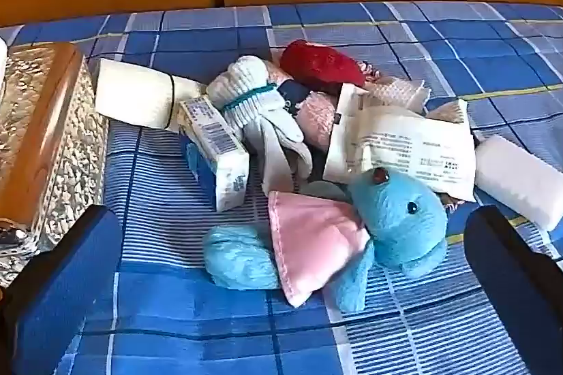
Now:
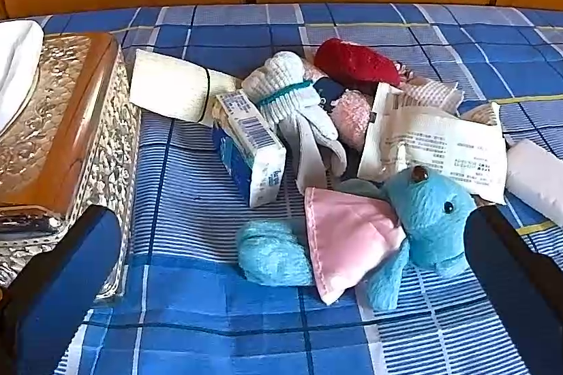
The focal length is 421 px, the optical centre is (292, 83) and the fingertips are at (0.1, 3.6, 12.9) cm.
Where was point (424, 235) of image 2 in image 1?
[388, 236]
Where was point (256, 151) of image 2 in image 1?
[218, 157]
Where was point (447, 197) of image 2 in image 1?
[410, 198]
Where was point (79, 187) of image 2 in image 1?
[44, 199]
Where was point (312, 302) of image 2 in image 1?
[280, 305]
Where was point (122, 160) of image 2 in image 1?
[88, 170]
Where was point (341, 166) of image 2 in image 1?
[307, 168]
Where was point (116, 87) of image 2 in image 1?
[80, 97]
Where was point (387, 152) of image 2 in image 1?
[353, 153]
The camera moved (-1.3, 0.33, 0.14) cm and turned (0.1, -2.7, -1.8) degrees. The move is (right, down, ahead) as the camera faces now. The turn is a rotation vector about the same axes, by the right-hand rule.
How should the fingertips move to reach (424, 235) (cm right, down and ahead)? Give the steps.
Match in image 1: (388, 236)
Lens distortion: too large to triangulate
Depth by eye ~ 22.2 cm
Right of the camera ~ 7.6 cm
Down from the camera ~ 8.8 cm
Offset = (right, down, depth) - fingertips = (7.6, 8.8, 22.2) - (0.1, 3.6, 12.9) = (7.5, 5.2, 9.3) cm
Would the fingertips close on that exact spot? no
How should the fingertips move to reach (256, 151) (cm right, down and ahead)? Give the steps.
Match in image 1: (218, 157)
Lens distortion: small
Corrected for the turn = (218, 157) rotated by (-0.1, 2.7, 1.8) degrees = (236, 155)
Parallax in x = 236 - 256 = -20 px
Pixels from centre = 236 - 292 = -56 px
Depth = (focal length * move right - pixels from centre * move ahead) / parallax = (421 * (-1.3) - (-56) * 0.14) / (-20) = (-547.3 - (-7.84)) / (-20) = -539.46 / (-20) = 27.0 cm
Right of the camera = (x - centre x) * depth / focal length = (256 - 292) * 27.0 / 421 = -2.3 cm
Down from the camera = (y - centre y) * depth / focal length = (151 - 83) * 27.0 / 421 = 4.4 cm
Offset = (right, down, depth) - fingertips = (-2.3, 4.4, 27.0) - (0.1, 3.6, 12.9) = (-2.4, 0.8, 14.1) cm
Would the fingertips close on that exact spot? no
